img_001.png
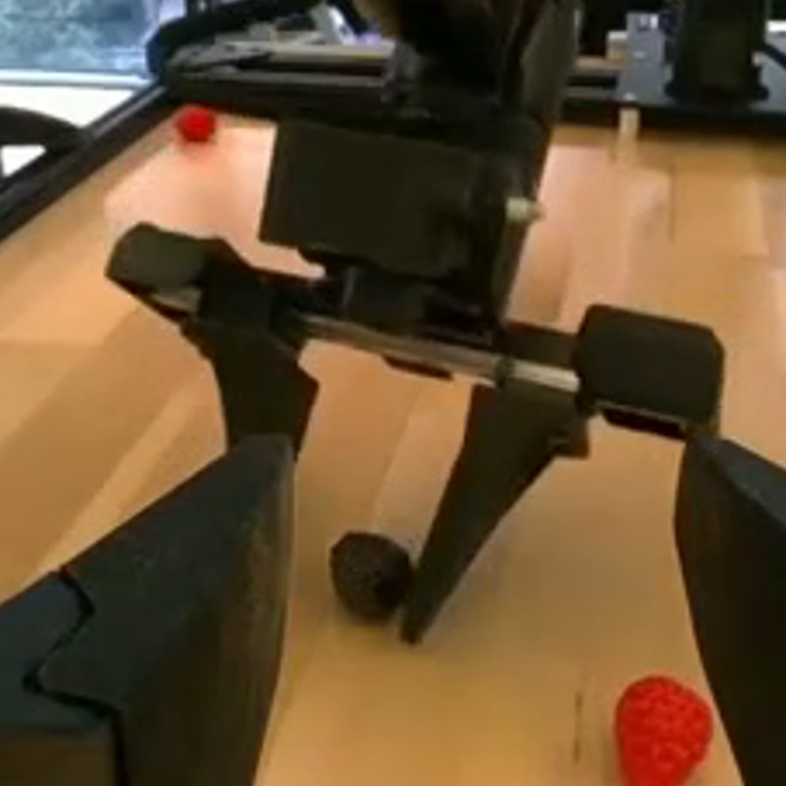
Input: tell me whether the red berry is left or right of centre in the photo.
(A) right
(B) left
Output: A
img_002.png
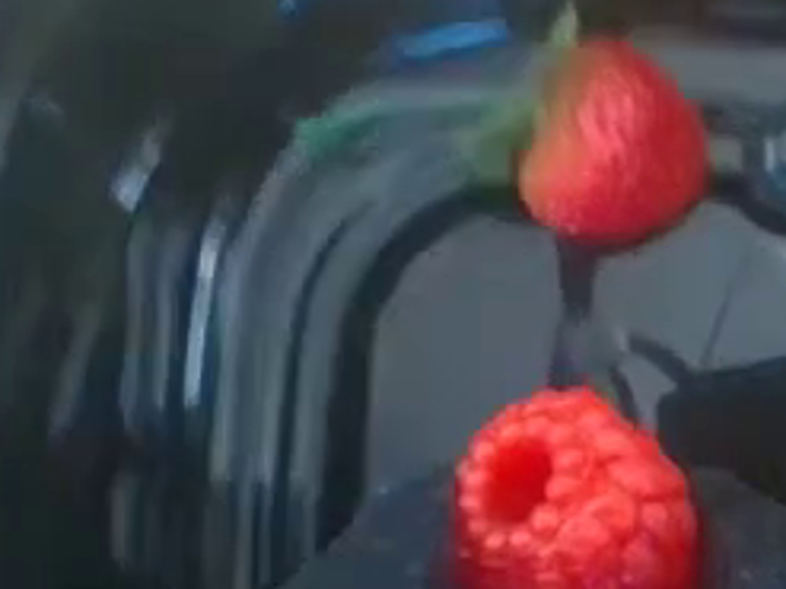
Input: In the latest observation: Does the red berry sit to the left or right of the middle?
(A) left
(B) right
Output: B
